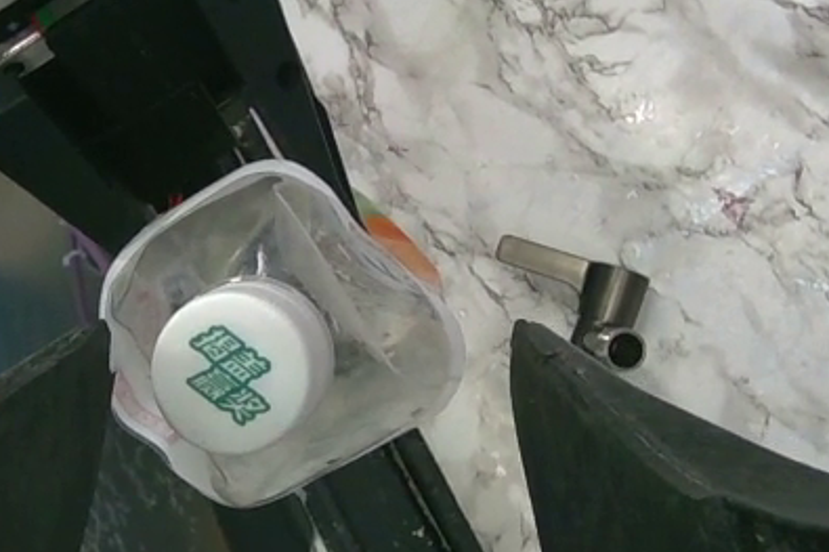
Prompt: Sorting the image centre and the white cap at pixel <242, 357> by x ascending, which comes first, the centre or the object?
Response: the object

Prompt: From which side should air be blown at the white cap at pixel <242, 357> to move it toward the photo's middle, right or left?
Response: left

